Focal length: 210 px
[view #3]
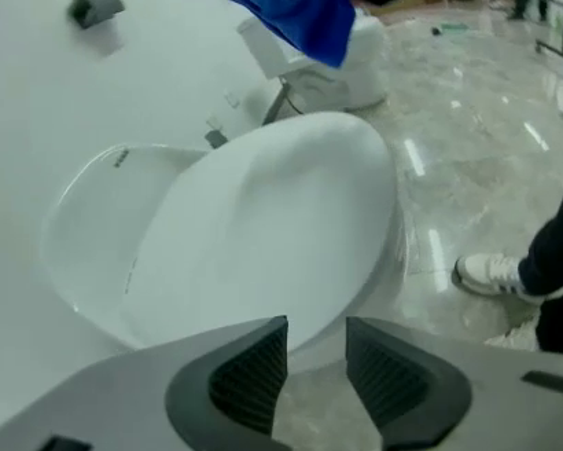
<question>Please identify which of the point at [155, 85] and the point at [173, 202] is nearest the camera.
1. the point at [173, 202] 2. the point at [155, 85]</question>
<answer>1</answer>
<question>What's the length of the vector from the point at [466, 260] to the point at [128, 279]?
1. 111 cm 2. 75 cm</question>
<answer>2</answer>
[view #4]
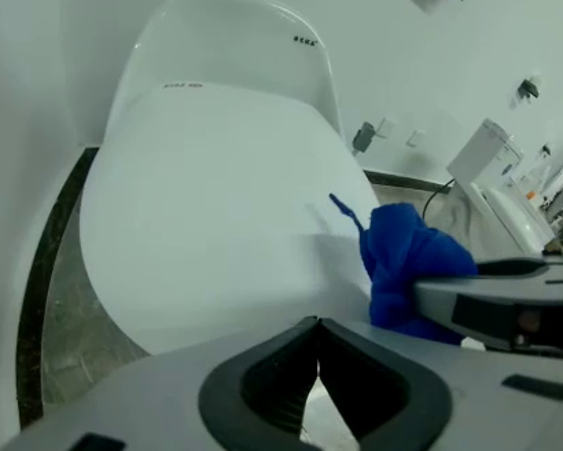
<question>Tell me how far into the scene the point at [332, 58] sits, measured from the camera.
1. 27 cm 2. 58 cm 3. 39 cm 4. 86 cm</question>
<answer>2</answer>
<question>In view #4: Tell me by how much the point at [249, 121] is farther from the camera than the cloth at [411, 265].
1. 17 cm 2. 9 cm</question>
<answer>1</answer>
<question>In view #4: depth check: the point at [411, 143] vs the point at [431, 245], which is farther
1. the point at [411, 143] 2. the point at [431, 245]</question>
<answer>1</answer>
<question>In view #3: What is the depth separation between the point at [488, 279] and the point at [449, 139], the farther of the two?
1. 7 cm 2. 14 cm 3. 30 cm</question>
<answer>3</answer>
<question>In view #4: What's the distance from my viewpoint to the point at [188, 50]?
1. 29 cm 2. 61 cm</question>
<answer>1</answer>
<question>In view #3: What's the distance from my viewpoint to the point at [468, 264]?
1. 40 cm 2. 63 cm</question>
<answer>1</answer>
